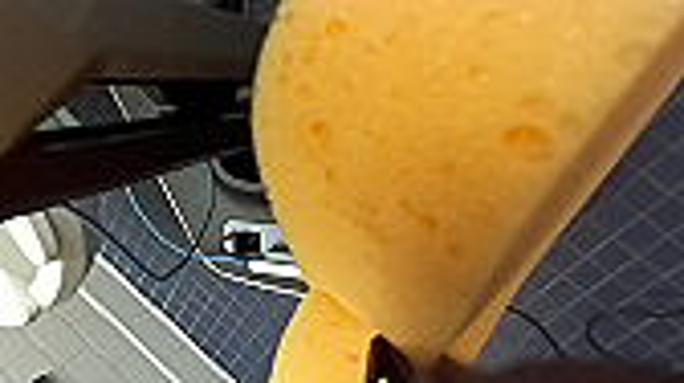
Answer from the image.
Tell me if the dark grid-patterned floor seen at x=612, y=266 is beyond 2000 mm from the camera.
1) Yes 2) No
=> 2
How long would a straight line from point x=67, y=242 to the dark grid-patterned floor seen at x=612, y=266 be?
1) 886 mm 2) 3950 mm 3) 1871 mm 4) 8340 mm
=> 1
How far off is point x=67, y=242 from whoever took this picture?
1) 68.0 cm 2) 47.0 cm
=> 2
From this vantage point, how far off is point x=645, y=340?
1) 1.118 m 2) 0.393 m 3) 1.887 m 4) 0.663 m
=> 4
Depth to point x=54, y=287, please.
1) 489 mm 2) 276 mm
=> 1
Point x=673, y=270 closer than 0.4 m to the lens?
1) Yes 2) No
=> 2
